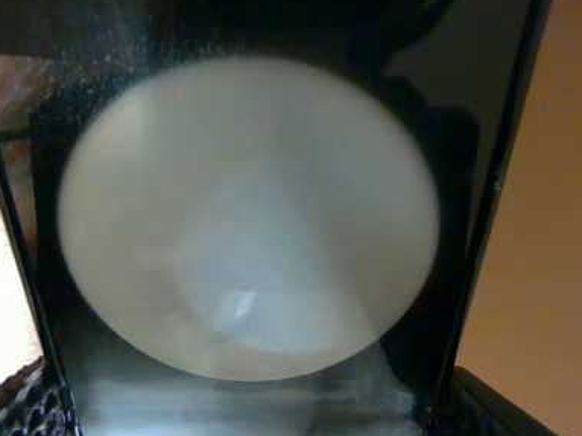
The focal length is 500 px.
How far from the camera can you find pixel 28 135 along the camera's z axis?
0.067 m

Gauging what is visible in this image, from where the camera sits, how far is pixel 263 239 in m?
0.076

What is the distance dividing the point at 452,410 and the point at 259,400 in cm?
3.5

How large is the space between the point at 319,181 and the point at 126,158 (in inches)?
1.10

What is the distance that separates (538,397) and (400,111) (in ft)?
3.077

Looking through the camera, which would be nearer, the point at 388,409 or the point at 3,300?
the point at 388,409

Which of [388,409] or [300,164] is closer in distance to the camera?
[300,164]

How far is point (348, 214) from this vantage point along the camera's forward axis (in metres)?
0.075

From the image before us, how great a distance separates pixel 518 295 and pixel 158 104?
93.1 cm

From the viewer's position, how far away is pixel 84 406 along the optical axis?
0.301 ft

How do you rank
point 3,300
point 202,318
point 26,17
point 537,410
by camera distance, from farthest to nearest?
point 537,410 → point 3,300 → point 202,318 → point 26,17

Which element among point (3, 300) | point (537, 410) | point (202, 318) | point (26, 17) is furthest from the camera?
point (537, 410)

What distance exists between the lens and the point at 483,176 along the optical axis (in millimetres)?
73

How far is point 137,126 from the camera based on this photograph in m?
0.067

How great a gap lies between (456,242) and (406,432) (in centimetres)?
4.5

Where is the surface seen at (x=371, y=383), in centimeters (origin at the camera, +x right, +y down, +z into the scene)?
(1.5, 3.0, 9.2)

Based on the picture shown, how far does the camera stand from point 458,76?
0.067 meters

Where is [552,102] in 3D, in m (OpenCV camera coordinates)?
(0.459, -0.204, 0.895)

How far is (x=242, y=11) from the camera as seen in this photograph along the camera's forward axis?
6.2 cm

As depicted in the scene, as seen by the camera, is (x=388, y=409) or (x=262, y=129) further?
(x=388, y=409)

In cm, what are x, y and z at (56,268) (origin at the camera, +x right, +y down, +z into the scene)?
(-3.7, 0.8, 7.6)

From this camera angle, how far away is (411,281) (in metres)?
0.080
